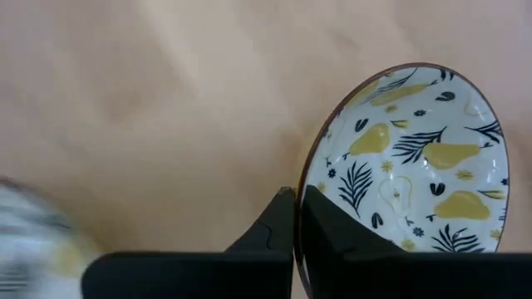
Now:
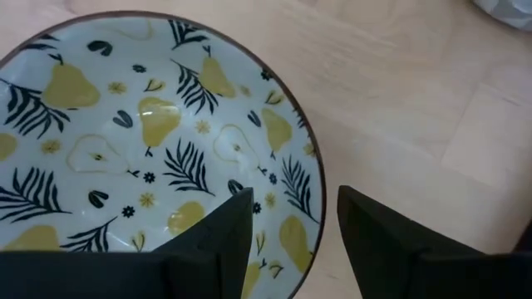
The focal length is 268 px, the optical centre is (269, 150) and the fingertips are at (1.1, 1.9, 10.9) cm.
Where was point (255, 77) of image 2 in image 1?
[495, 177]
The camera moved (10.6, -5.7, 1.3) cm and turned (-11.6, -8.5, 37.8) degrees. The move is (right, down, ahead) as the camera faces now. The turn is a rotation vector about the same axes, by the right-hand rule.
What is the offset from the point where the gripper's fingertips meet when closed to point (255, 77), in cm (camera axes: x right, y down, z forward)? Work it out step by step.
Same point in image 1: (495, 177)
Lens distortion: small
With the camera's turn undone = (495, 177) rotated by (11.6, 8.5, -37.8) degrees = (530, -65)
Parallax in x = 530 − 255 = 275 px
Pixels from centre = 530 − 269 = 261 px
Depth = (focal length × move right − pixels from centre × move ahead) / parallax = (268 × 10.6 − 261 × 1.3) / 275 = (2840.8 − 339.3) / 275 = 2501.5 / 275 = 9.1 cm
Right of the camera = (x − centre x) × depth / focal length = (255 − 269) × 9.1 / 268 = -0.5 cm
Down from the camera = (y − centre y) × depth / focal length = (77 − 150) × 9.1 / 268 = -2.5 cm
From the fingertips = (right, down, depth) − fingertips = (-0.5, -2.5, 9.1) − (1.1, 1.9, 10.9) = (-1.6, -4.4, -1.8) cm
Between the fingers? no
